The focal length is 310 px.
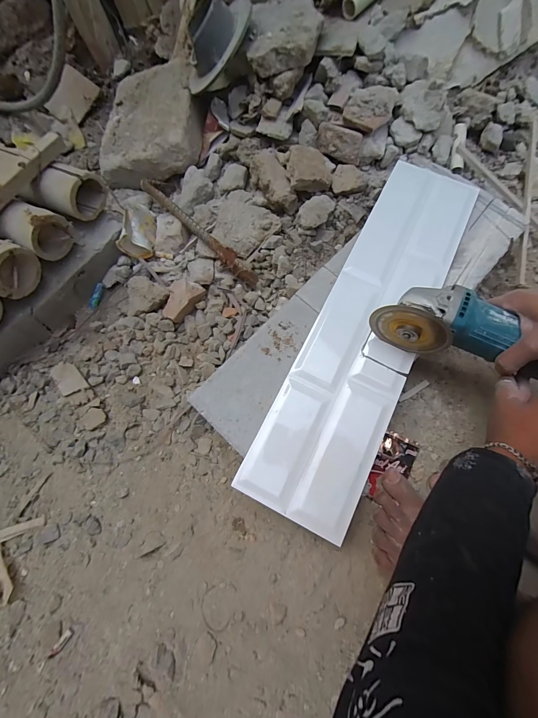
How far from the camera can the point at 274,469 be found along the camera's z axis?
39.6 centimetres

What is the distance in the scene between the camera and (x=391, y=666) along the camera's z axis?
176 mm

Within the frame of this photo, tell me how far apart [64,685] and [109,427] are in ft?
0.99

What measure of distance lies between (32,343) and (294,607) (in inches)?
23.25

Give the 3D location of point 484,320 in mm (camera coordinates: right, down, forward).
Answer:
(258, -46, 373)

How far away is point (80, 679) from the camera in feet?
1.20

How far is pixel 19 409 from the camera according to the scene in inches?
20.48

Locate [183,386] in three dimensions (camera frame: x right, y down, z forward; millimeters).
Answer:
(-143, 46, 529)

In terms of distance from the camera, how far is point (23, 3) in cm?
71.5

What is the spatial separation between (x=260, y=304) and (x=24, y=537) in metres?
0.49

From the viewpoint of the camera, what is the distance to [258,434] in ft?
1.37

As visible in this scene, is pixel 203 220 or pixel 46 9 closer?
pixel 203 220

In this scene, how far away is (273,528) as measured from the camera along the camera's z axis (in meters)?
0.44

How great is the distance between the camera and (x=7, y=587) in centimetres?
43.2

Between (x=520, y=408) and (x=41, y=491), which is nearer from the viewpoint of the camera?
(x=520, y=408)

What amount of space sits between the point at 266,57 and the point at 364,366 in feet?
1.79

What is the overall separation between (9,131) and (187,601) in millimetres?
1010

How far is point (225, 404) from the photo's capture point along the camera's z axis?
1.428ft

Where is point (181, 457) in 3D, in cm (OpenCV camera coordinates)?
(-13.4, 15.0, 48.6)

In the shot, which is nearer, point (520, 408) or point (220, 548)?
point (520, 408)

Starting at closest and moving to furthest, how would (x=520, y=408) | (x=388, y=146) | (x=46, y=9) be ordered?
(x=520, y=408) < (x=388, y=146) < (x=46, y=9)

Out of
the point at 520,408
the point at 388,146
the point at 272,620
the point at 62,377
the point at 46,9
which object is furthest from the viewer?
the point at 46,9

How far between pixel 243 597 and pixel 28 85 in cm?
113.2
